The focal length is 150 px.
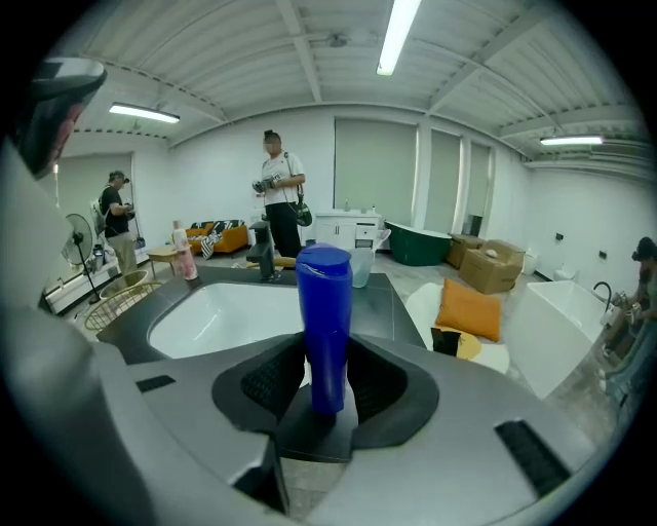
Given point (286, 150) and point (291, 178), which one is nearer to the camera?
point (291, 178)

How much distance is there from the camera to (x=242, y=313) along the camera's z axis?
366 mm

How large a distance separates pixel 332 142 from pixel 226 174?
219.7cm

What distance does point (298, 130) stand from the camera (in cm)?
227.6

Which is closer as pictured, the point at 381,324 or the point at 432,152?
the point at 381,324

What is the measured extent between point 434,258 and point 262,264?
8.960 ft

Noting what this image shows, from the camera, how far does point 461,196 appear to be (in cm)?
237.9

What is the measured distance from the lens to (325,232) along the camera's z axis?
2.377 m

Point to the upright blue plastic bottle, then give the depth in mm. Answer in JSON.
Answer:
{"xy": [325, 308], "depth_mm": 83}

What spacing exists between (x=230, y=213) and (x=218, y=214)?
0.348 m

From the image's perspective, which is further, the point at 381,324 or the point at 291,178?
the point at 291,178

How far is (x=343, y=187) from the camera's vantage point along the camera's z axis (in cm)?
264.6

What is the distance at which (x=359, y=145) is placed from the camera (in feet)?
7.738

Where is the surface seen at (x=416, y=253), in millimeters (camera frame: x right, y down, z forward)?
(1376, -99, 2245)

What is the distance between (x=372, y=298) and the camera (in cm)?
39.6

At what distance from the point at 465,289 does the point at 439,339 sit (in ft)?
1.836

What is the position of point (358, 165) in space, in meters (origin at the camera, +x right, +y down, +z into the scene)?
(0.535, -1.671, 2.492)

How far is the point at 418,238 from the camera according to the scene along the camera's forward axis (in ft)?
6.958
